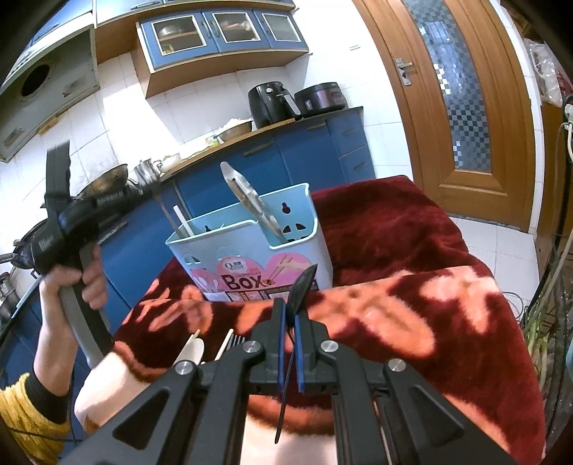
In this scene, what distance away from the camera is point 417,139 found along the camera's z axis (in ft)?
3.461

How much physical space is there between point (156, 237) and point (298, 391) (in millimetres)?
700

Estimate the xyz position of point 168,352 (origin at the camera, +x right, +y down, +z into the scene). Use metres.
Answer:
(-0.153, 0.135, 0.232)

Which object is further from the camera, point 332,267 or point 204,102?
point 204,102

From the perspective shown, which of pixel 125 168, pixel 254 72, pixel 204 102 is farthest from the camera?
pixel 254 72

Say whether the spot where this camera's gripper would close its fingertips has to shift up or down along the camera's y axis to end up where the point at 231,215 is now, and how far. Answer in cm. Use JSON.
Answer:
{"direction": "up", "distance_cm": 8.0}

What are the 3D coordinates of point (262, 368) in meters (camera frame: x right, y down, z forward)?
(-0.009, 0.042, 0.069)

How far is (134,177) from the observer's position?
92.2 centimetres

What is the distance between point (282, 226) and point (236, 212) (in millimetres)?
61

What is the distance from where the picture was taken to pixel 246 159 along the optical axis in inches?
32.14

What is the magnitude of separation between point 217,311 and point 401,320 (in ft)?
0.725

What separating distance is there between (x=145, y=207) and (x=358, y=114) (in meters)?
1.345

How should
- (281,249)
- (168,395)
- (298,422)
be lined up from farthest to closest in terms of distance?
(281,249), (298,422), (168,395)

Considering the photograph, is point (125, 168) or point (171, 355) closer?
point (171, 355)

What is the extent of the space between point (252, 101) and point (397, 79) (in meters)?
0.883

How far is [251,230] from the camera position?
8.29 inches

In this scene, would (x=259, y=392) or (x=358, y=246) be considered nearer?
(x=259, y=392)

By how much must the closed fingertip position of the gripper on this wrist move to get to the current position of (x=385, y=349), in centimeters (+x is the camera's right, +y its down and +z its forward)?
(8.0, 4.6, 2.4)

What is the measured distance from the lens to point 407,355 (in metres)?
0.140

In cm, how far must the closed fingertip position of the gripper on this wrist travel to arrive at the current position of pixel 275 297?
13.8

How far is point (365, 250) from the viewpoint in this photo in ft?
0.923

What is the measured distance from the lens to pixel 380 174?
4.673 ft

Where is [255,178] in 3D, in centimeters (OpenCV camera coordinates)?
(-12.9, -28.5, 86.1)

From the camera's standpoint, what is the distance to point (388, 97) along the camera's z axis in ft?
3.329

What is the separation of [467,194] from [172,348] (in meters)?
1.537

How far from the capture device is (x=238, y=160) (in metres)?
0.796

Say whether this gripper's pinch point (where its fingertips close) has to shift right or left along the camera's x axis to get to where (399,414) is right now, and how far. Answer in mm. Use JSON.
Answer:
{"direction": "right", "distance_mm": 30}
